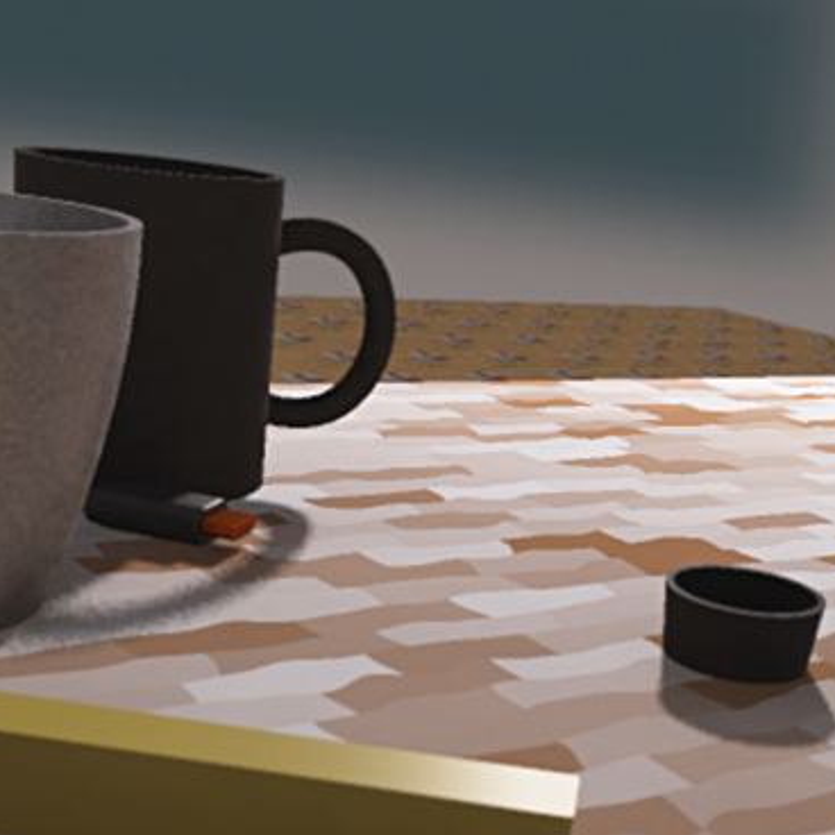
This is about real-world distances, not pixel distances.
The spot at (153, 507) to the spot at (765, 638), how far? Roughly 6.3 inches
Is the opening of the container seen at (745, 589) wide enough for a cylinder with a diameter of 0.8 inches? Yes
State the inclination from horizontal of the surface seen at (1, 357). Roughly 83 deg
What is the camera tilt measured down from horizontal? Roughly 12 deg
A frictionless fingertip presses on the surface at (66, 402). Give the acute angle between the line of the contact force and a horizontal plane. Roughly 9 deg
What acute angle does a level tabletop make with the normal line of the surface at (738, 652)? Roughly 6 deg
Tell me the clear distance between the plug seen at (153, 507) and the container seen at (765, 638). Roughly 4.4 inches
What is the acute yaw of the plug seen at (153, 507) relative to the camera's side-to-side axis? Roughly 18 deg
